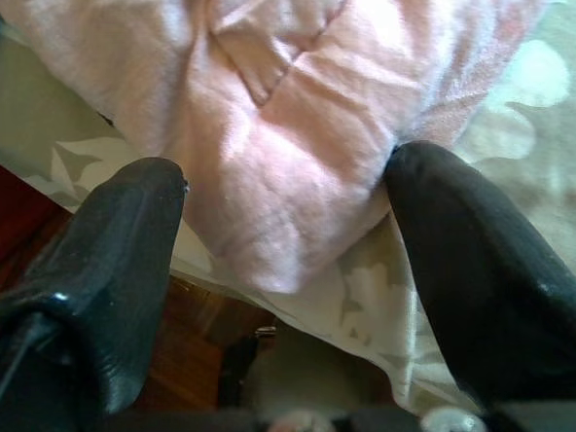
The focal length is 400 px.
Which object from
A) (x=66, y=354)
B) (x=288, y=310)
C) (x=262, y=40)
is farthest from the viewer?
(x=288, y=310)

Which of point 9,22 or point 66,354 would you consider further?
point 9,22

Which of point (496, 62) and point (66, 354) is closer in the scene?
point (66, 354)

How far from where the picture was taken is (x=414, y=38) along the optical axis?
87 millimetres

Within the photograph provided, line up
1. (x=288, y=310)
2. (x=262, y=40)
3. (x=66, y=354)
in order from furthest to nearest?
(x=288, y=310)
(x=262, y=40)
(x=66, y=354)

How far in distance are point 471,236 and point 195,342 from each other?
0.823 metres

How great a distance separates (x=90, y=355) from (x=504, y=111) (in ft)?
0.356

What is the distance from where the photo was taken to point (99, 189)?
7.4 cm

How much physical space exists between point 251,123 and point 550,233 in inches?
3.29

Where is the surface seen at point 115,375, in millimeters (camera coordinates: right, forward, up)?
(-27, 60, -25)

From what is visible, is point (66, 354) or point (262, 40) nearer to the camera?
point (66, 354)

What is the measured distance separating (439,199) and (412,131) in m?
0.027

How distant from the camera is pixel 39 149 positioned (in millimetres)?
142

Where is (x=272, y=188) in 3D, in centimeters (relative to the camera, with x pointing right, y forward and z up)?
(-0.4, 9.1, 0.6)

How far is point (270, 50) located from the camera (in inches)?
3.52

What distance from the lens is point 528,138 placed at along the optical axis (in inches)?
4.03

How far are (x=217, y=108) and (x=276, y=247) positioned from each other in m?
0.036

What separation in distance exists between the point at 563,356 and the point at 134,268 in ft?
0.213

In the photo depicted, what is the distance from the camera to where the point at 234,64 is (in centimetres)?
9.4

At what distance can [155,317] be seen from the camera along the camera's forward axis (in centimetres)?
7.3

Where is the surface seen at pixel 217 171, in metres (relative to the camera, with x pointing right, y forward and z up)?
(-0.017, 0.093, 0.011)

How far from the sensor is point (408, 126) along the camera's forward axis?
0.302 ft

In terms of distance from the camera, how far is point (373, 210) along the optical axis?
3.90 inches
